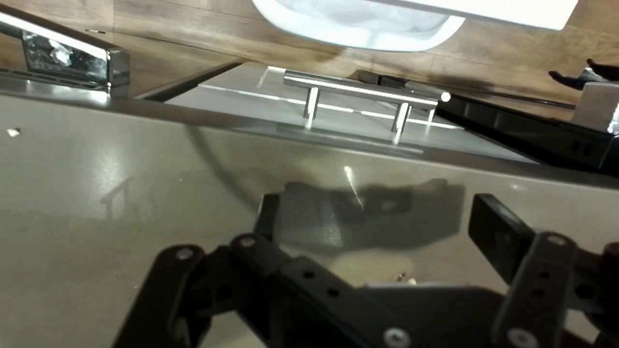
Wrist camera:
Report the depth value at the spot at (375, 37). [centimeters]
47.6 centimeters.
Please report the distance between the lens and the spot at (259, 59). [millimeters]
1039 millimeters.
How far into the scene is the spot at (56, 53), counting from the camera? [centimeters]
24.2 centimeters.
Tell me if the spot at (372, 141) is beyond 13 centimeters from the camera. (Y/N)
Y.
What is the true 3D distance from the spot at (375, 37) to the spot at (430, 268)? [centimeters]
36.2 centimeters.
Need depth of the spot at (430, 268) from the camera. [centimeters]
20.4 centimeters.
